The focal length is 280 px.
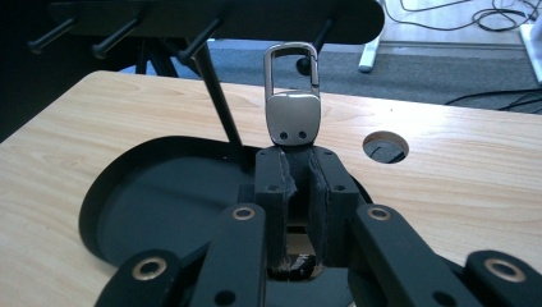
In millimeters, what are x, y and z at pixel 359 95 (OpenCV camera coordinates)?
(452, -293, 1405)

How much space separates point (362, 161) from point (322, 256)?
0.24 m

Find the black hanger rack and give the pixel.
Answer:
(219, 17)

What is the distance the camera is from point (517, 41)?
1.49m

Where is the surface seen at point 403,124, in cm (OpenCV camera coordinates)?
(16.1, -3.5, 33.6)

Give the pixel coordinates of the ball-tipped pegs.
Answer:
(304, 62)

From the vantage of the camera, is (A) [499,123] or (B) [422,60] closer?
(A) [499,123]

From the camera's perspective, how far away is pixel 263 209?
0.08m

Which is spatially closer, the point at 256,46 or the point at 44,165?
the point at 44,165

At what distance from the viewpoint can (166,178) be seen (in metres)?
0.33

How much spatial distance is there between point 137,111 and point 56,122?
14.0 cm

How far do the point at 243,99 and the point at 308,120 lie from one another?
1.024 feet

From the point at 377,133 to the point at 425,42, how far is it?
161.9cm

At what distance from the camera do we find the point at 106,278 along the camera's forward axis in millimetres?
263

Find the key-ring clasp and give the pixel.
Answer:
(292, 96)

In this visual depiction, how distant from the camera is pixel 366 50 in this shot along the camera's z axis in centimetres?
158.1

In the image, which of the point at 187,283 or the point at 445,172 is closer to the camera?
the point at 187,283

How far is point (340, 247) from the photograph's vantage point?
0.08m

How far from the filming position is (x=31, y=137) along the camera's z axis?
429 millimetres

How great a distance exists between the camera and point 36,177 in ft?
1.21
